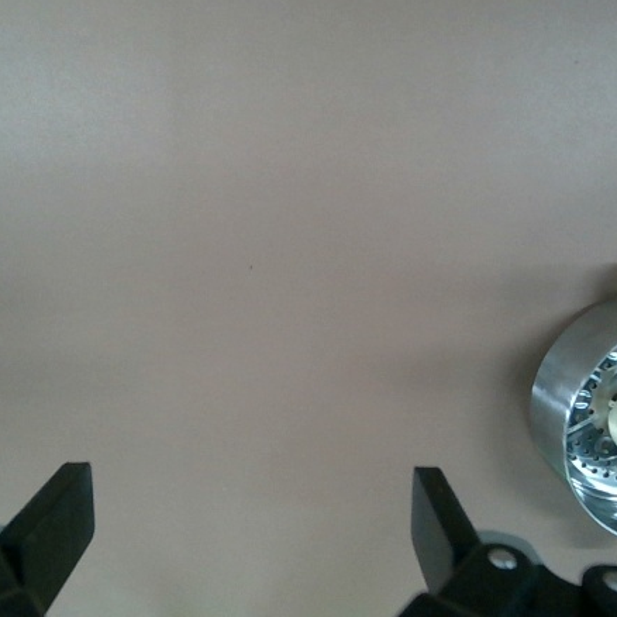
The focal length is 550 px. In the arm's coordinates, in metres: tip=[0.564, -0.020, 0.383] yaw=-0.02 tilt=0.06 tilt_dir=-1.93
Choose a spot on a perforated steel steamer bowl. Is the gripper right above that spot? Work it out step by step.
Perforated steel steamer bowl: at (558, 393)
Going straight down, the gripper lands at: (287, 273)
Offset right in the image ~ 0.254 m
Offset up in the image ~ -0.109 m
Image right, in the arm's axes = (cos(yaw), sin(yaw)) = (cos(-0.02), sin(-0.02)) = (1.000, -0.020)
Image up, in the arm's axes = (-sin(yaw), cos(yaw)) = (0.020, 1.000)
Move = offset right * image right + offset up * image up = 0.254 * (1.000, -0.020) + (-0.109) * (0.020, 1.000) = (0.252, -0.114) m
Goal = tip + move = (0.564, -0.020) + (0.252, -0.114) = (0.816, -0.134) m
Length of the move = sqrt(0.252**2 + (-0.114)**2) = 0.277 m
Lined up (within 0.02 m)? 0.277 >= 0.02, so no
